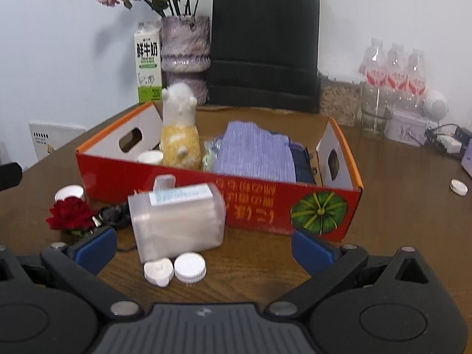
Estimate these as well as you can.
For a 1.5 cm opening, is the small white round cap at (x=189, y=264) narrow enough? (yes/no)

no

Estimate, in the real 3D scene, the distance from the small white round cap at (x=189, y=264) to the purple woven pouch at (x=255, y=153). (Unit: cm)

16.1

Could you estimate how far the small white round cap at (x=189, y=264) is from the camera in cm?

23.8

The cardboard box at (x=262, y=205) or the purple woven pouch at (x=255, y=153): which one is nearer the camera?

cardboard box

